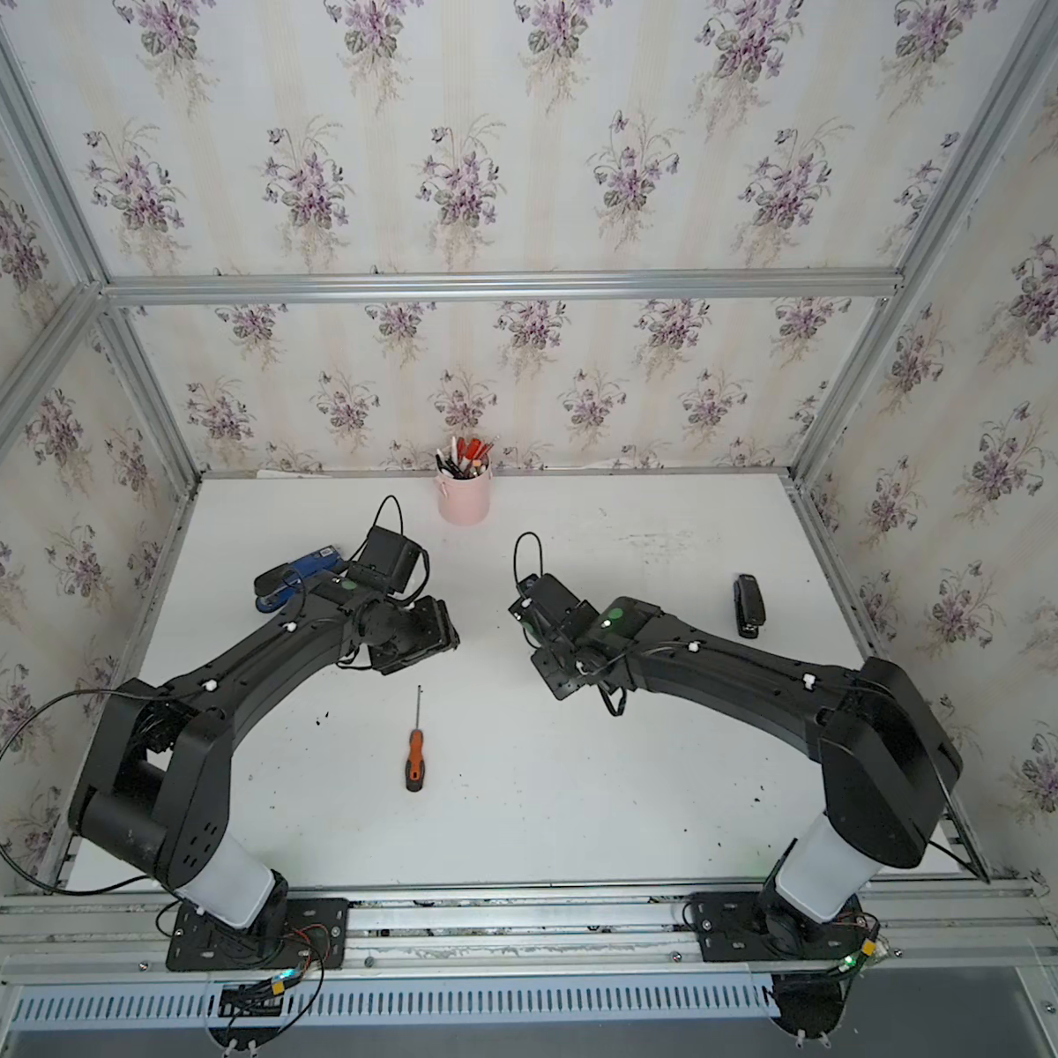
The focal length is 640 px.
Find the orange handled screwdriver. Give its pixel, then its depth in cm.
(415, 767), 85.2 cm
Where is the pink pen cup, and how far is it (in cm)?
(462, 502), 114.0 cm
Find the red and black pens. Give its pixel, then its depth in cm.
(465, 459), 111.0 cm
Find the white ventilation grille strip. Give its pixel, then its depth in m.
(655, 1002), 0.713 m
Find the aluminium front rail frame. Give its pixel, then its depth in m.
(946, 936), 0.760 m
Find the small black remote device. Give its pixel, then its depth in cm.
(748, 598), 101.1 cm
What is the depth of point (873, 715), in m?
0.512
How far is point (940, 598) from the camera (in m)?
0.936
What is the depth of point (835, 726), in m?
0.455
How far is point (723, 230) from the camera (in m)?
0.935
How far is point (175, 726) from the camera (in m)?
0.478
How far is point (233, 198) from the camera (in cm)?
88.8
